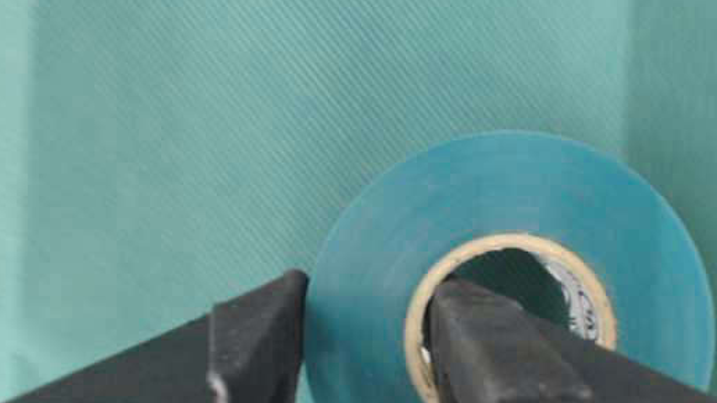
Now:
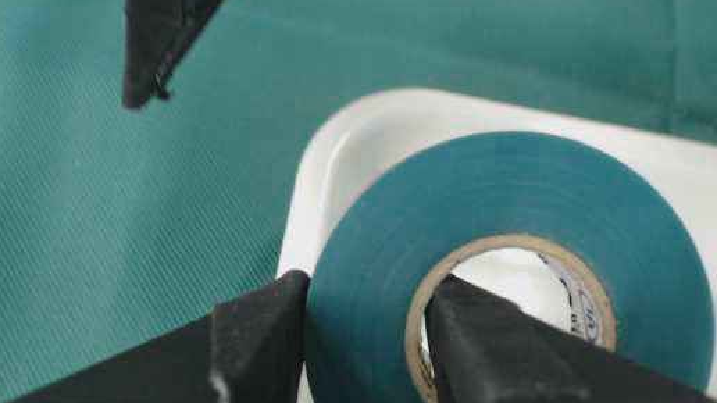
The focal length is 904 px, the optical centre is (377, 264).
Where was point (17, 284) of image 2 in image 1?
out of view
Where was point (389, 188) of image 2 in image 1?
moved
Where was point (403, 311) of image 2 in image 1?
moved
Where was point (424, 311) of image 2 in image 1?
moved
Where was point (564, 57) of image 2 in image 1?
out of view
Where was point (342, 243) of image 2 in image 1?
moved
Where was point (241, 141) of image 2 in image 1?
out of view
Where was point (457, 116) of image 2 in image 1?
out of view
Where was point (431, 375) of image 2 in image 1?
moved
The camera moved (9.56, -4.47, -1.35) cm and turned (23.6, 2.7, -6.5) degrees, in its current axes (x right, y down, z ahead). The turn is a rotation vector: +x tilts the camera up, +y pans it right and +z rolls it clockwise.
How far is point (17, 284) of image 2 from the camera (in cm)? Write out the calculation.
In image 1: out of view, so can't triangulate
Estimated depth ≈ 24.0 cm
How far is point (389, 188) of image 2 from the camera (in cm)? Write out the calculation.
In image 1: it moved, so can't triangulate
Estimated depth ≈ 13.5 cm
